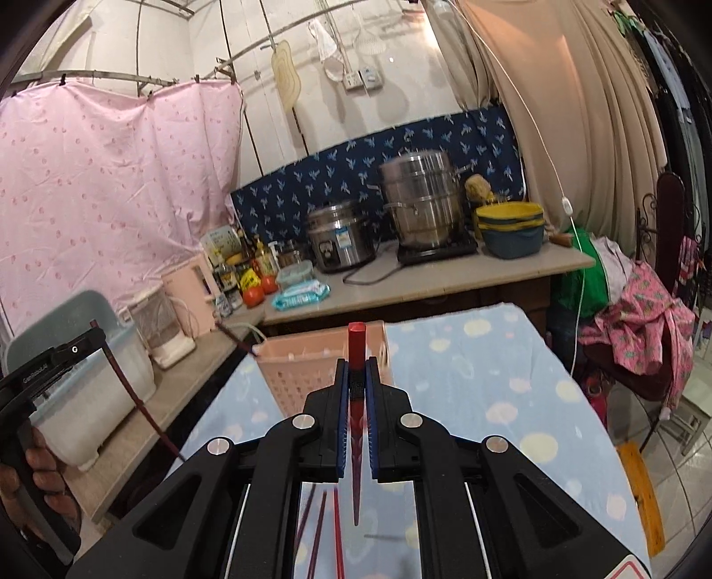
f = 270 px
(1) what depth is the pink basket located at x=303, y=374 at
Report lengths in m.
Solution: 0.359 metres from the camera.
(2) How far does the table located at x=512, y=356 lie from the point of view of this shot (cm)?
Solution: I'd say 43.3 centimetres.
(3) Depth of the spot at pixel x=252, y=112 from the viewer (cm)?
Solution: Close to 119.7 centimetres.
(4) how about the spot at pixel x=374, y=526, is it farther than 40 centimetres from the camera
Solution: no
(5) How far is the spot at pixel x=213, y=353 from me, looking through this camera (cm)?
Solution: Around 66.7 centimetres.
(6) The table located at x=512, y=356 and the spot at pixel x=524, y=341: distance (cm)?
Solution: Approximately 5.4 centimetres.
